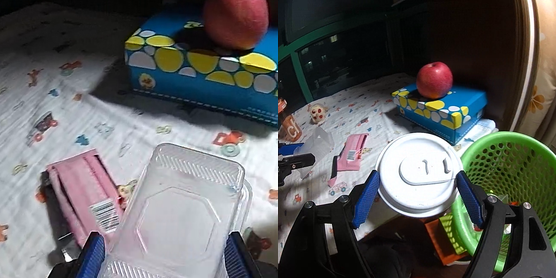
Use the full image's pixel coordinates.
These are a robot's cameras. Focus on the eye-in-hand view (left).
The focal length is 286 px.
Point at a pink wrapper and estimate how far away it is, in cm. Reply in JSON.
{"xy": [89, 194], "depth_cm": 26.4}
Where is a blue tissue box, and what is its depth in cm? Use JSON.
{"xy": [219, 70], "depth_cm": 31.3}
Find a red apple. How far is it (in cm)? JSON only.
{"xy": [235, 14], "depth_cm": 27.1}
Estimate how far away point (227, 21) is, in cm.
27.8
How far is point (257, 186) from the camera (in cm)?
29.1
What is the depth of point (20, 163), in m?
0.31
